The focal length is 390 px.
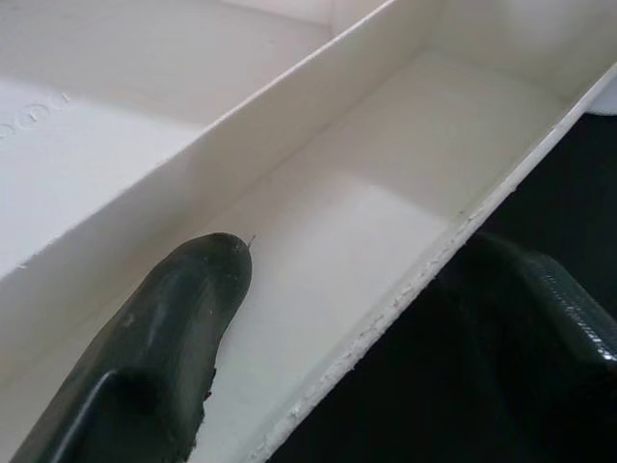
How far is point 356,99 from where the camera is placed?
0.461ft

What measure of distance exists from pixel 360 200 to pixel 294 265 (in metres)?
0.030

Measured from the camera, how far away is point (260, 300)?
0.341 feet

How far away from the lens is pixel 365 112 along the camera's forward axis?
141mm

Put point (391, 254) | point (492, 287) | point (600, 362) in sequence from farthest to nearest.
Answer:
point (391, 254) > point (492, 287) > point (600, 362)

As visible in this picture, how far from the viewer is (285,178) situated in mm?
126

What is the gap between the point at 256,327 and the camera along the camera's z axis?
9.9cm

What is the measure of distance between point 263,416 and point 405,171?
8.4cm

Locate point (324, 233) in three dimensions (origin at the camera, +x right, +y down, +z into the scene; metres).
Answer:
(0.004, 0.000, 0.118)

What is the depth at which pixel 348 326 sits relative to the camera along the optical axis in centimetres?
9.9

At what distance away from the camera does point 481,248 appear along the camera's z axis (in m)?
0.080

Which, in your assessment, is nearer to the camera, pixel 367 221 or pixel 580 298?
pixel 580 298

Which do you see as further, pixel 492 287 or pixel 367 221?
pixel 367 221

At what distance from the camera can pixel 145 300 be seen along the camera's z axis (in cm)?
6.2

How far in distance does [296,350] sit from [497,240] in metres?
0.053

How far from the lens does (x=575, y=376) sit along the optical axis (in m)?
0.058

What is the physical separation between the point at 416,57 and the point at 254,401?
13.9 cm

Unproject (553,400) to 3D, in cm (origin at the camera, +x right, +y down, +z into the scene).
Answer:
(3.9, 2.7, 6.2)

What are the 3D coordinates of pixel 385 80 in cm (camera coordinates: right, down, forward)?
(2.8, -5.8, 14.9)

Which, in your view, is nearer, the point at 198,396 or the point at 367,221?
the point at 198,396

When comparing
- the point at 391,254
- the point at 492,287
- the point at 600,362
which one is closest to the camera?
the point at 600,362

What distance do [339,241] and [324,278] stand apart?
1.2 centimetres
